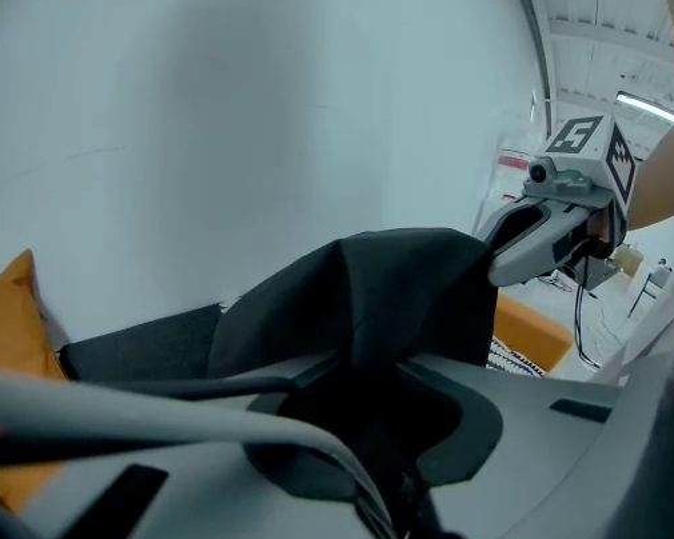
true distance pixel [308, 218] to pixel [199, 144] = 10 inches
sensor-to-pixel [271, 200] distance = 14 inches
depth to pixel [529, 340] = 21 inches
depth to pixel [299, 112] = 12 inches
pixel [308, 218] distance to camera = 17 inches
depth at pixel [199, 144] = 10 inches
